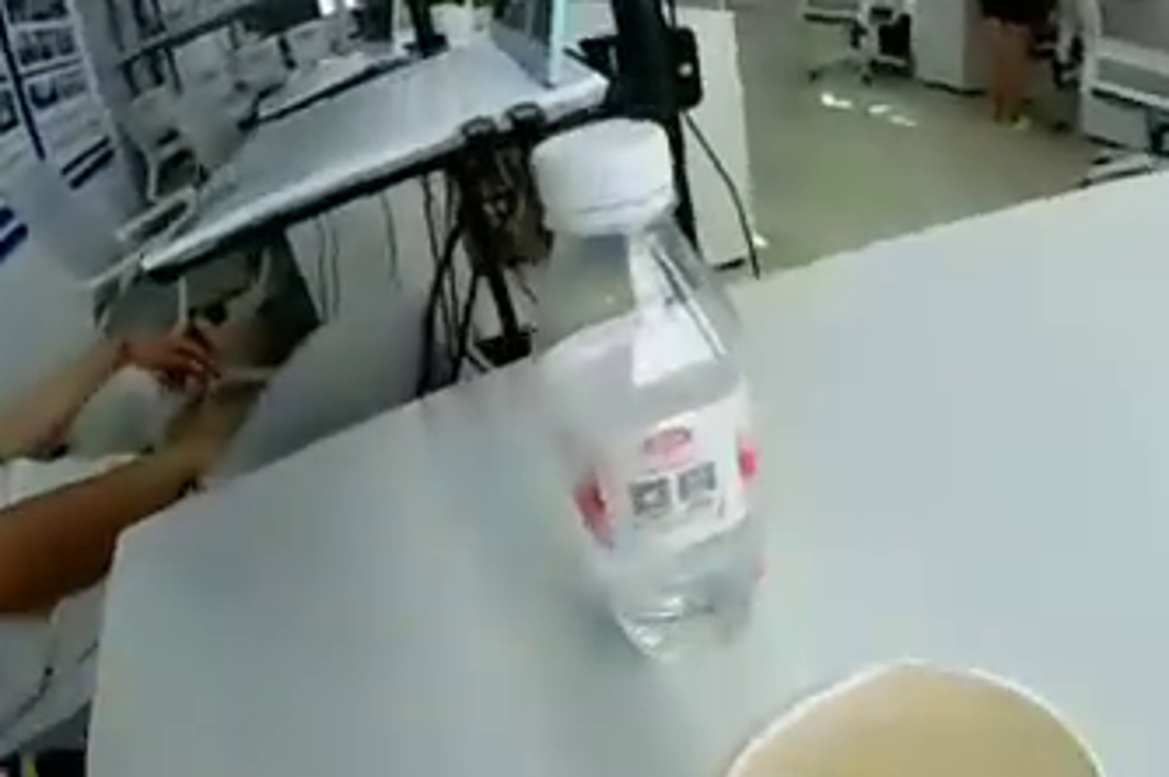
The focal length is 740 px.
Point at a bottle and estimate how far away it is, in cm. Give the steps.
Location: (638, 376)
Opposite edges: (542, 402), (739, 370)
Apparent span = √((739 - 542)² + (402 - 370)²) = 200 px
Real span ≈ 5.2 cm
Depth = focal length · real span / apparent span = 740 · 5.2 / 200 = 19.2 cm
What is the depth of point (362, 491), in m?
0.351
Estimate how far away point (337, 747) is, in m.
0.242
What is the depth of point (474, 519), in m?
0.325
